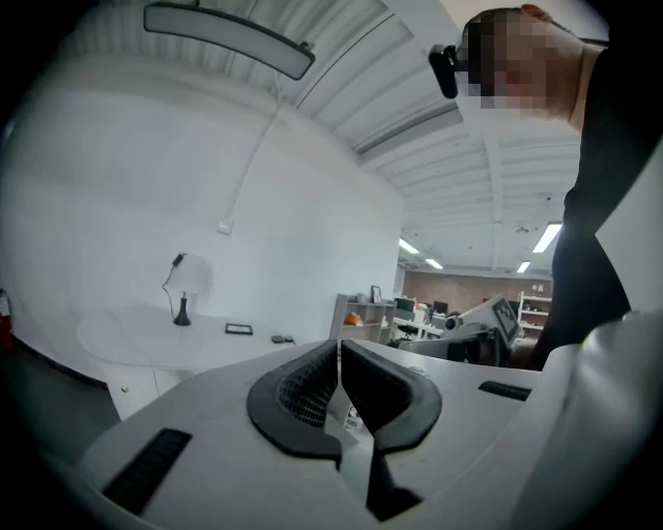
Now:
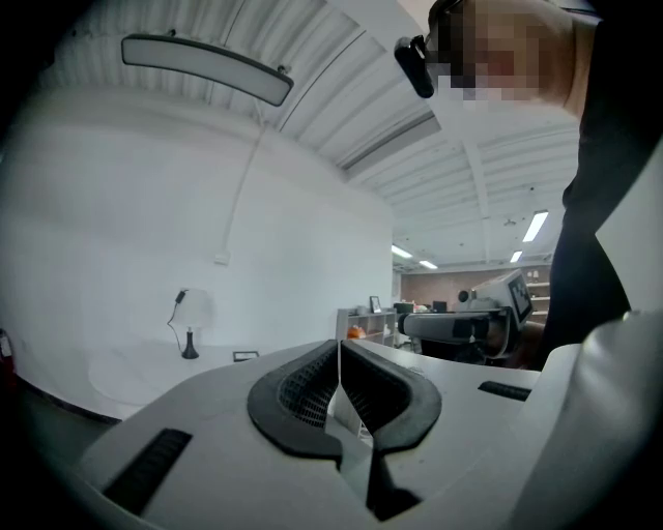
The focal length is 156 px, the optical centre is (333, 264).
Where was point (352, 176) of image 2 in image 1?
[366, 161]
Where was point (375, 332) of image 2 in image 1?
[373, 323]
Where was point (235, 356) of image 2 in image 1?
[228, 328]
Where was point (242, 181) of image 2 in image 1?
[254, 154]
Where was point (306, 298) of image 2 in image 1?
[306, 278]
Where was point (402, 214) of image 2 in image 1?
[414, 208]
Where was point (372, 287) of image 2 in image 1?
[375, 278]
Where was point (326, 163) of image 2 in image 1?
[341, 144]
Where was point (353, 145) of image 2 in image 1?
[371, 130]
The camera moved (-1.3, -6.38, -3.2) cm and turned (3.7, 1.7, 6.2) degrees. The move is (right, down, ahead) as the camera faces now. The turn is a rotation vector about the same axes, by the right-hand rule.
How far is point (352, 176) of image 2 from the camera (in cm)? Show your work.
Match in image 1: (366, 161)
Lens distortion: too large to triangulate
Depth ≈ 167.5 cm
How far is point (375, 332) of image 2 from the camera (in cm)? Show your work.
Match in image 1: (373, 323)
Lens distortion: small
With the camera's turn undone = (373, 323) rotated by (-3.7, -1.7, -6.2) degrees = (376, 330)
Shift in y = 330 − 332 = -2 px, too small to triangulate
Depth ≈ 174.3 cm
